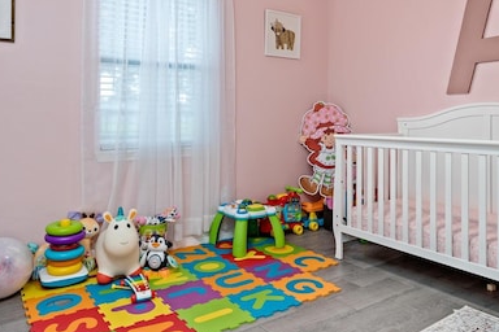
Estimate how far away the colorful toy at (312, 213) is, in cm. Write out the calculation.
Edge pixels: (312, 200), (312, 231)
Real size ≈ 26.5 cm
Size in pixels = 231 - 200 = 31 px
Focal length ≈ 400 px
Distance from the camera = focal length * real size / size in pixels = 400 * 26.5 / 31 = 341.9 cm
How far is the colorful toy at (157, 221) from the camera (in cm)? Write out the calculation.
Edge pixels: (136, 227), (180, 216)
Real size ≈ 29.1 cm
Size in pixels = sqrt((180 - 136)^2 + (227 - 216)^2) = 45 px
Distance from the camera = focal length * real size / size in pixels = 400 * 29.1 / 45 = 258.7 cm
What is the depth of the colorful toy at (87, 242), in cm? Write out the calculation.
Edge pixels: (71, 212), (93, 271)
Real size ≈ 38.0 cm
Size in pixels = sqrt((93 - 71)^2 + (271 - 212)^2) = 63 px
Distance from the camera = focal length * real size / size in pixels = 400 * 38.0 / 63 = 241.3 cm
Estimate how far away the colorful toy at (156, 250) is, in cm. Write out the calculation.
Edge pixels: (139, 263), (177, 263)
Real size ≈ 23.0 cm
Size in pixels = 177 - 139 = 38 px
Distance from the camera = focal length * real size / size in pixels = 400 * 23.0 / 38 = 242.1 cm
